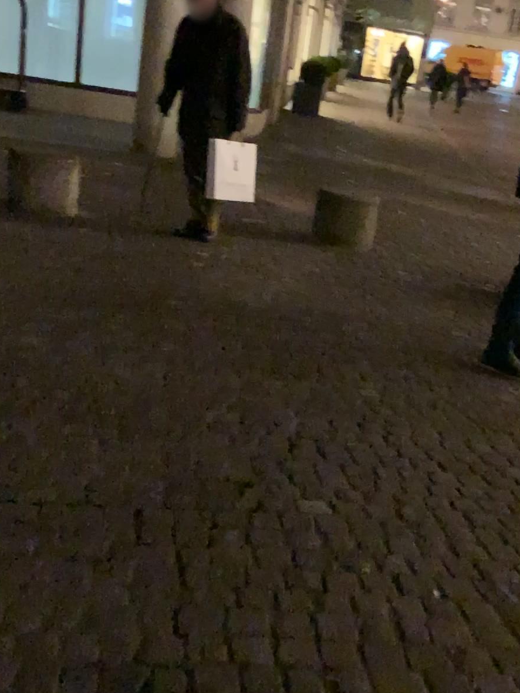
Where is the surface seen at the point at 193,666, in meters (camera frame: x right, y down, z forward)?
(-0.14, 0.68, 1.95)

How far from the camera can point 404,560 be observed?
2524mm

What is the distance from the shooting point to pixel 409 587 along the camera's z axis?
239cm

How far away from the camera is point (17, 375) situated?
11.7 feet

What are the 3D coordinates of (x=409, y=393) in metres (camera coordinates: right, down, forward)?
(0.64, 0.20, 3.94)

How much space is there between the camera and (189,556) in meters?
2.40

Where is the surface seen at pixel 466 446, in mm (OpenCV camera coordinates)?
(778, 376, 3449)

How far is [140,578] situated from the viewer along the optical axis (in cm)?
227

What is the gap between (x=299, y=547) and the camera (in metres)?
2.52

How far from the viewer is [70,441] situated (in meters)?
3.03

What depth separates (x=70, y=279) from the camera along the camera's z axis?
5.04 metres

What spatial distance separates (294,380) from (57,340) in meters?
1.03

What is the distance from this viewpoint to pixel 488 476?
319 centimetres
